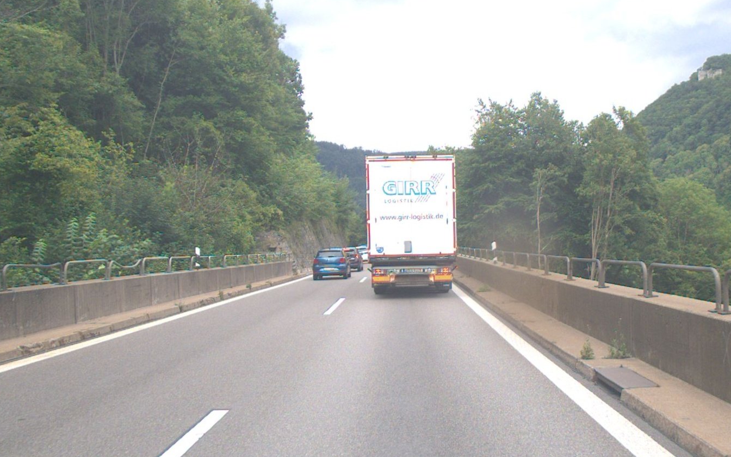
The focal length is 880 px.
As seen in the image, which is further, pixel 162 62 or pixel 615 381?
pixel 162 62

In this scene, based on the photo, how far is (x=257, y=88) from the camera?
56.1 meters

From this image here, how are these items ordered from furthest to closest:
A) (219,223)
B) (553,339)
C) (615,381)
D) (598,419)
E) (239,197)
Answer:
(239,197) → (219,223) → (553,339) → (615,381) → (598,419)

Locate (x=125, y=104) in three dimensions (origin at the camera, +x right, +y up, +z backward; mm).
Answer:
(-12649, 6223, -47391)

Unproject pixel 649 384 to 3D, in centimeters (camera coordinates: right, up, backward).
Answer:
(283, -148, -858)

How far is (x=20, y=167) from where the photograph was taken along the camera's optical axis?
1352 inches

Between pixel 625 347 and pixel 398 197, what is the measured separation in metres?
14.1

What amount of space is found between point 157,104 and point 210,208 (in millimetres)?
9644

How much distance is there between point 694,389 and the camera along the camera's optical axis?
8.20m

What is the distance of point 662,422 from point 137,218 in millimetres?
32679

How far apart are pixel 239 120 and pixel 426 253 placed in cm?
3324

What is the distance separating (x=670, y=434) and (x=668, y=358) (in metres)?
2.56

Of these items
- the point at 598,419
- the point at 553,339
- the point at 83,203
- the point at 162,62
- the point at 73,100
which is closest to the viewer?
the point at 598,419

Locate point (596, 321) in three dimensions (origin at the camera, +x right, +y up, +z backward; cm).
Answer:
(342, -131, -1277)

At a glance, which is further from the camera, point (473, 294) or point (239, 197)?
point (239, 197)

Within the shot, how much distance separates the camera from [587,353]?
10688 mm

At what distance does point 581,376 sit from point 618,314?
5.79 ft

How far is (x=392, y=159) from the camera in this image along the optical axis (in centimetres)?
2453

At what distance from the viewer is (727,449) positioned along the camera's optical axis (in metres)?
5.88

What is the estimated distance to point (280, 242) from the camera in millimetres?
55565

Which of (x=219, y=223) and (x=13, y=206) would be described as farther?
(x=219, y=223)

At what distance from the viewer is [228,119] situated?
53420 millimetres

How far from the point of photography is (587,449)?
648cm
